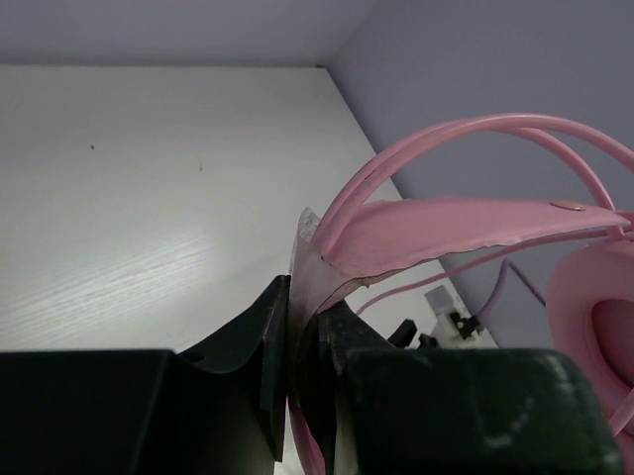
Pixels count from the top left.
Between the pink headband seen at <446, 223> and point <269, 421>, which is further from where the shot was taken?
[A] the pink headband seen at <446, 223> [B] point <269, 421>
A
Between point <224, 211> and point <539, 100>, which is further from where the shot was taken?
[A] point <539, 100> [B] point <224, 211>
A
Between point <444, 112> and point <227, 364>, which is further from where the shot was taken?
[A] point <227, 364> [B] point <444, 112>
B
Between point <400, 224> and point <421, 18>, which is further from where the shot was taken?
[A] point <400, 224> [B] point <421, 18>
B
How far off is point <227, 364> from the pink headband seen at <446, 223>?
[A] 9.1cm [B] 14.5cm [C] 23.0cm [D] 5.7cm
A
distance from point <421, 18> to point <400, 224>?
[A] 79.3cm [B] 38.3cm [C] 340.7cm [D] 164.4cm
A
